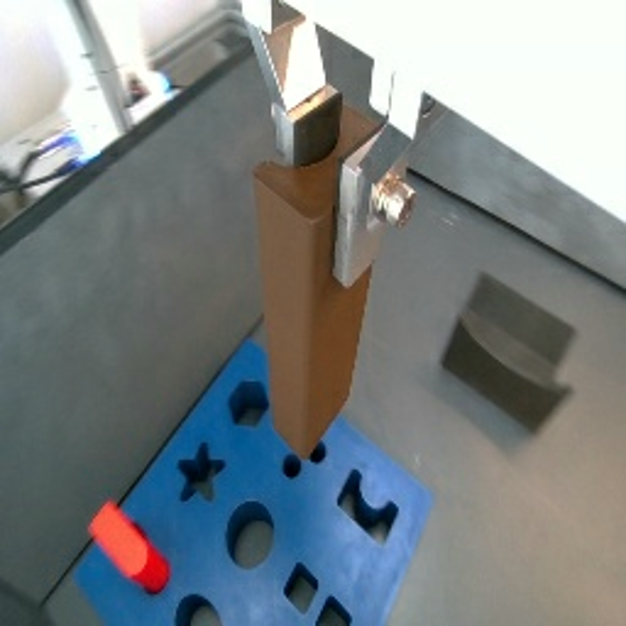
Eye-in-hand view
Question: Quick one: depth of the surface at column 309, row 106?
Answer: 0.130 m

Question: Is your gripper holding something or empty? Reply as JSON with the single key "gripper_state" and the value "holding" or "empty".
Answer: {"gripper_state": "holding"}

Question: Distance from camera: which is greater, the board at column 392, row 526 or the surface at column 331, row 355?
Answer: the board at column 392, row 526

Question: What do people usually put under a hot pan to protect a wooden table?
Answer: A trivet or heatproof mat

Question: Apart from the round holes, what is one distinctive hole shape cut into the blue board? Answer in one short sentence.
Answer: One of the holes is shaped like a five-pointed star.

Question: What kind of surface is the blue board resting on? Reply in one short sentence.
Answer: It rests on a plain, flat grey surface.

